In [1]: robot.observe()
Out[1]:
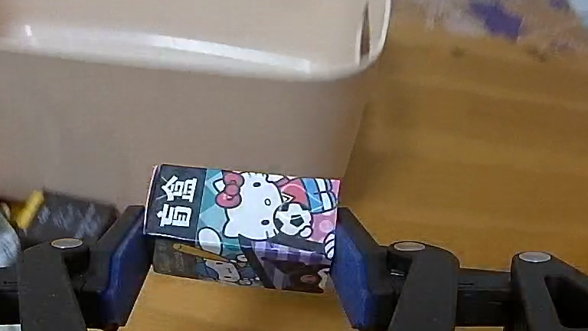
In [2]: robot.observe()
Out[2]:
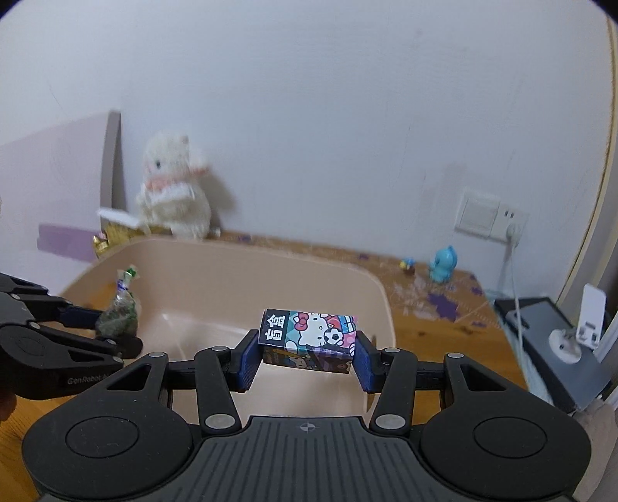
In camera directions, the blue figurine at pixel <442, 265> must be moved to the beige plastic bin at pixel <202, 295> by 0.38 meters to the left, 0.04 meters down and 0.16 meters back.
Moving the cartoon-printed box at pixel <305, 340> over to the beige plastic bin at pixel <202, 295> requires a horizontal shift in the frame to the left.
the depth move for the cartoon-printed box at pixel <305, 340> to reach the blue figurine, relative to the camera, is farther
